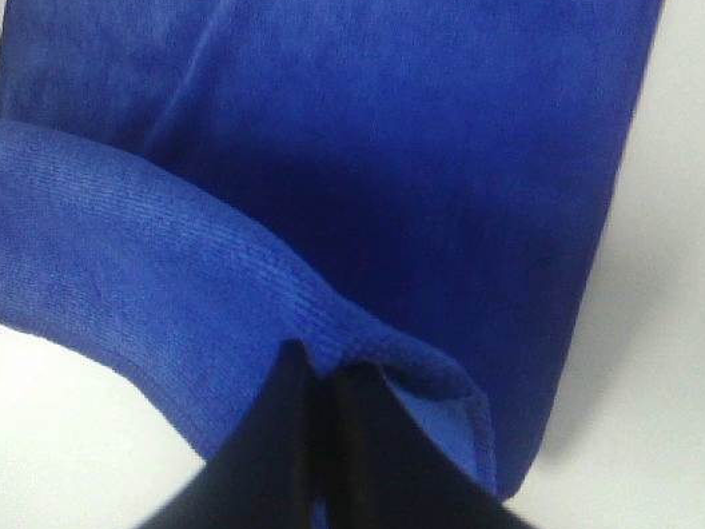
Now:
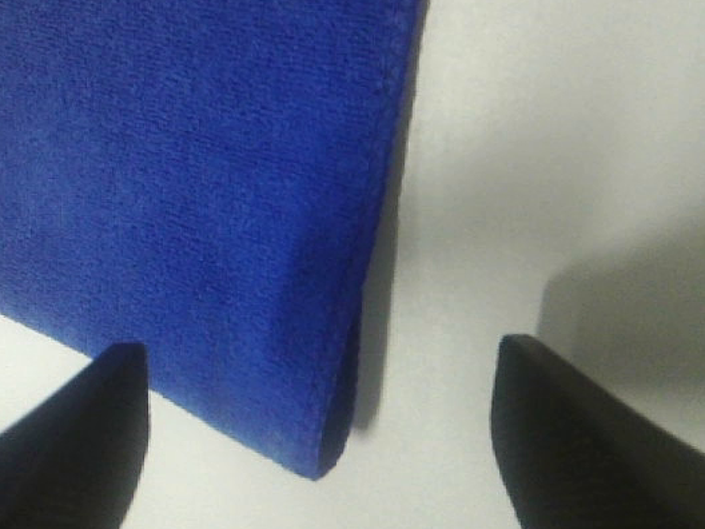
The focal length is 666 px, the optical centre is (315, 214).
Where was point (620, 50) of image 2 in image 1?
out of view
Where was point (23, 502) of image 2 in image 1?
on the gripper
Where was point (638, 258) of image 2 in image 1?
out of view
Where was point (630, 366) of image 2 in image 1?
out of view
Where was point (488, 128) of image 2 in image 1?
out of view
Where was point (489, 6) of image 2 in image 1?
out of view
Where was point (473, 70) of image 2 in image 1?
out of view
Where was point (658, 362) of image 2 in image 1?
out of view
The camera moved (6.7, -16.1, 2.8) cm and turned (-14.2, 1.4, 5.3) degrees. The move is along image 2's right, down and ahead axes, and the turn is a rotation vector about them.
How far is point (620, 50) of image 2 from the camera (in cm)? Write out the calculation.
Same point in image 1: out of view, so can't triangulate
Depth ≈ 11.1 cm
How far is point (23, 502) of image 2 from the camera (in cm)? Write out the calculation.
Same point in image 1: it moves with the camera, so can't triangulate
Depth ≈ 7.3 cm
